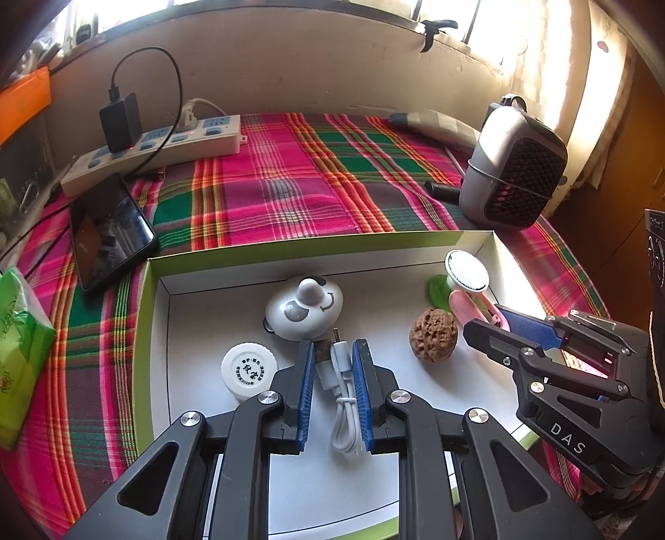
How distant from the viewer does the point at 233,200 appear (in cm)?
19.6

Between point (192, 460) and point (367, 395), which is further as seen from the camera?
point (367, 395)

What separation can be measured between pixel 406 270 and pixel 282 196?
0.385 ft

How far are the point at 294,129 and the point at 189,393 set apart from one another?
13.13 inches

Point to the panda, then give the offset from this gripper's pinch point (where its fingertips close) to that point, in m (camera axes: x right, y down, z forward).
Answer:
(304, 307), offset (-0.014, -0.022, -0.006)

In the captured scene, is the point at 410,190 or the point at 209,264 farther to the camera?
the point at 410,190

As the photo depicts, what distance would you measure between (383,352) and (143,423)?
0.129 m

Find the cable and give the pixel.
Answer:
(343, 395)

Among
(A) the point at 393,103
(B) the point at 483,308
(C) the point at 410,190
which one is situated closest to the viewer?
(B) the point at 483,308

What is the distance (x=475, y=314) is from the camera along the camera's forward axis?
142 millimetres

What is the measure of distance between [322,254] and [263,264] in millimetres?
34

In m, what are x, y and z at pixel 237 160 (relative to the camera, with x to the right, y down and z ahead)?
(-0.101, -0.131, 0.238)

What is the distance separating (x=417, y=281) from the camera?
0.174 m

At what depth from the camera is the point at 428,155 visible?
0.327 meters

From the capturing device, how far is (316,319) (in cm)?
12.4

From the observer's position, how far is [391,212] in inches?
8.67

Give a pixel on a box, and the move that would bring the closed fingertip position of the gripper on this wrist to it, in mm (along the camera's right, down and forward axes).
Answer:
(144,316), offset (-90, -19, -33)

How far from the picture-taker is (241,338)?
0.132 metres

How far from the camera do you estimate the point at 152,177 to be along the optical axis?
208mm

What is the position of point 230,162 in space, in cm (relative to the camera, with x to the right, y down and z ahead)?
(-10.7, -12.7, 23.4)
